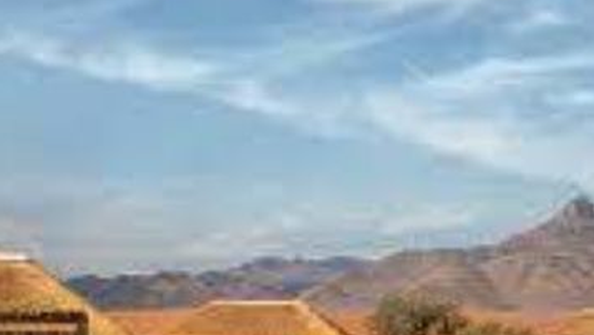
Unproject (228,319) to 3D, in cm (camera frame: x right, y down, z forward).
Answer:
(-237, 523, 5594)

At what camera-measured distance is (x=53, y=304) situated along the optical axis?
2471 centimetres

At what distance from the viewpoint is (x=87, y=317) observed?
80.6 ft

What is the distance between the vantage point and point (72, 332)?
2548 centimetres

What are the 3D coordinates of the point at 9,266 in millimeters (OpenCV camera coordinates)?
(-4566, 1566, 25800)

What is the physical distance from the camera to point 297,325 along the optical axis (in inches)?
2155

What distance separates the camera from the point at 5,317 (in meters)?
24.3

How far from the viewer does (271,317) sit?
55472 mm

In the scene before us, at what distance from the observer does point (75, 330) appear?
2495 centimetres

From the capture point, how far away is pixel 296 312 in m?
55.5

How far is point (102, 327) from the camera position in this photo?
26.0 m

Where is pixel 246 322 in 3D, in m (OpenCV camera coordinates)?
(-1.73, 5.30, 55.50)

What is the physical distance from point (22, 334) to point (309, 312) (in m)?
30.7
